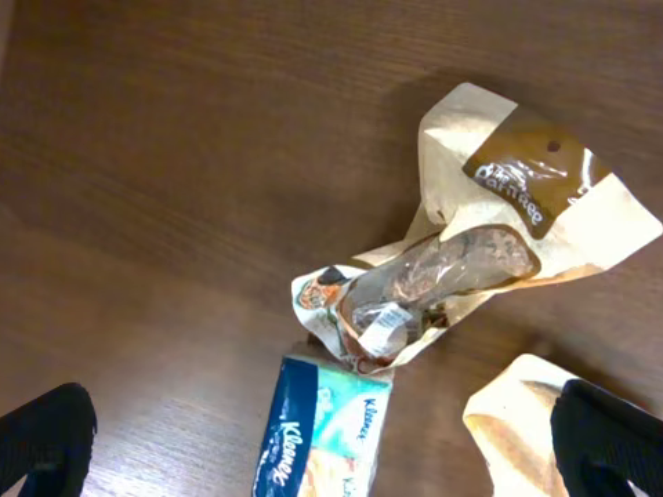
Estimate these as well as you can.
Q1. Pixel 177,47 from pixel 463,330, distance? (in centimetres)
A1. 31.9

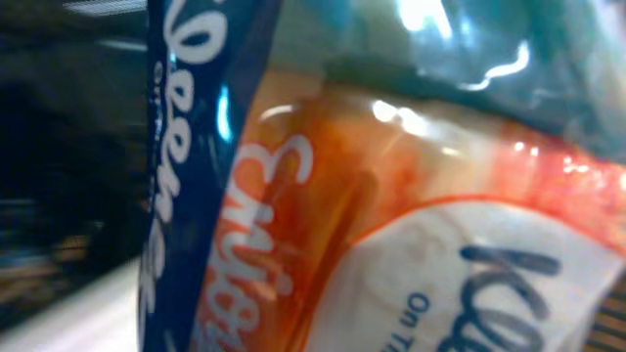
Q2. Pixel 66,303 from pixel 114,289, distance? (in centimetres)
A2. 4.2

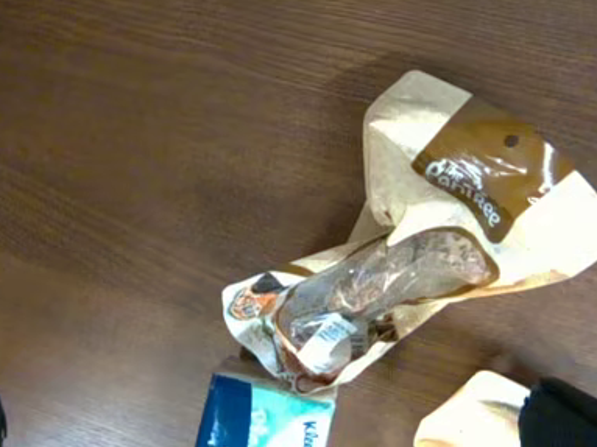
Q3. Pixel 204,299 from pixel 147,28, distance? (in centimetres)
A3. 20.1

